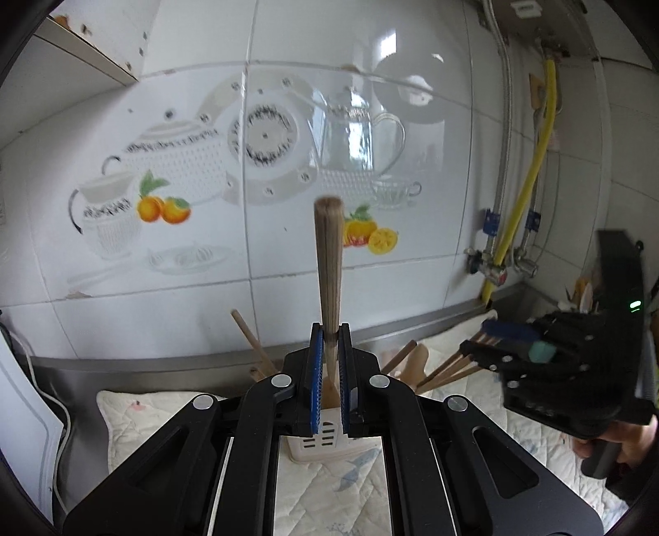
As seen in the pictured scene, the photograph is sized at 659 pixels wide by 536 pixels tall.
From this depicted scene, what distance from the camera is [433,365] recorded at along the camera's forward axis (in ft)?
1.42

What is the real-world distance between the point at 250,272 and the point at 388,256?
18.5 centimetres

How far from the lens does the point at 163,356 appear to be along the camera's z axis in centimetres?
28.6

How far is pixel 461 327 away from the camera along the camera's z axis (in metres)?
0.43

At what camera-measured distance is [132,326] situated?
0.832 feet

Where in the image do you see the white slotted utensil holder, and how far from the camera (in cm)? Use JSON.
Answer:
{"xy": [323, 441], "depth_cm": 25.1}

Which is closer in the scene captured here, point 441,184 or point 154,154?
point 154,154

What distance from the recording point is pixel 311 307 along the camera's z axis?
33.8 cm

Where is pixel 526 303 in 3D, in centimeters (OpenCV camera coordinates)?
(51.1, 9.6, 51.7)

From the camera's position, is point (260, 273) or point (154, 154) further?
point (260, 273)

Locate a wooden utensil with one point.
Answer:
(328, 264)

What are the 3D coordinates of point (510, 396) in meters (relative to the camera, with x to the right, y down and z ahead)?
(0.109, 0.079, 0.111)

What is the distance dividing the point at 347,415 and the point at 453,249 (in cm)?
38.6

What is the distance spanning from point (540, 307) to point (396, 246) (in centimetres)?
48.1

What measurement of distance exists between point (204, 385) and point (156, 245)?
0.663 ft

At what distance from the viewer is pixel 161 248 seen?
237 mm

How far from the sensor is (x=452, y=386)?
0.39 metres

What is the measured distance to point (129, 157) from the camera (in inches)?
7.26

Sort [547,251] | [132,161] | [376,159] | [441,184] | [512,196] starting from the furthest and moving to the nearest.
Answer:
[547,251] → [512,196] → [441,184] → [376,159] → [132,161]
